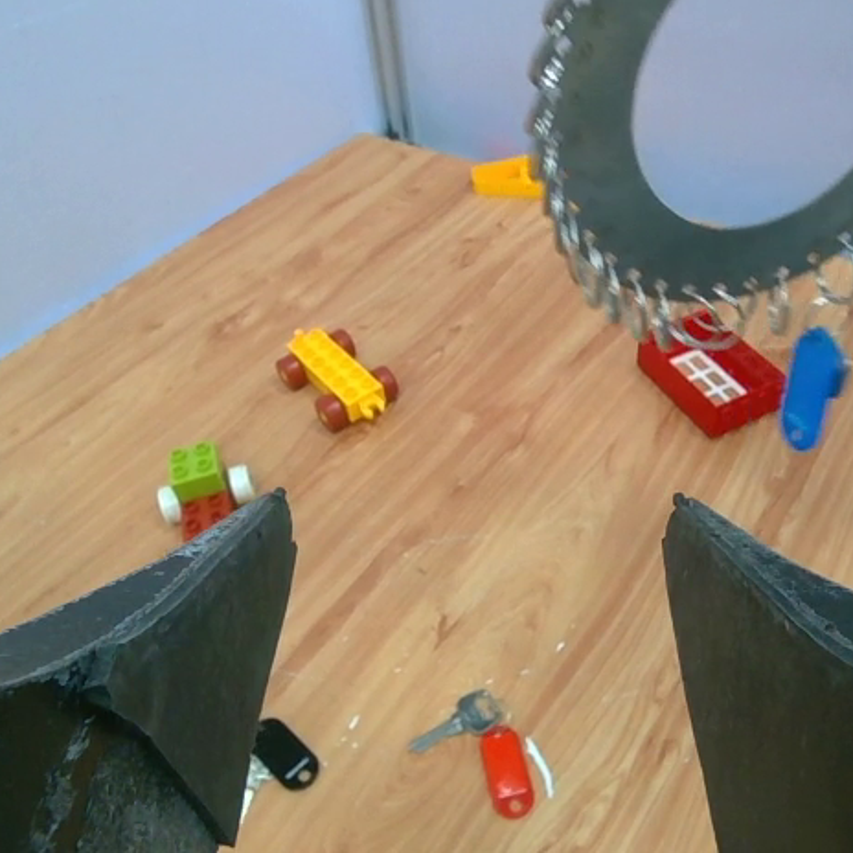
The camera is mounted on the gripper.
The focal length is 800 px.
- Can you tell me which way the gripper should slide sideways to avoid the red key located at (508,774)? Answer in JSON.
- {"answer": "left"}
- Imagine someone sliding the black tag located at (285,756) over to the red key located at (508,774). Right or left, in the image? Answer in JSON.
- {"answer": "right"}
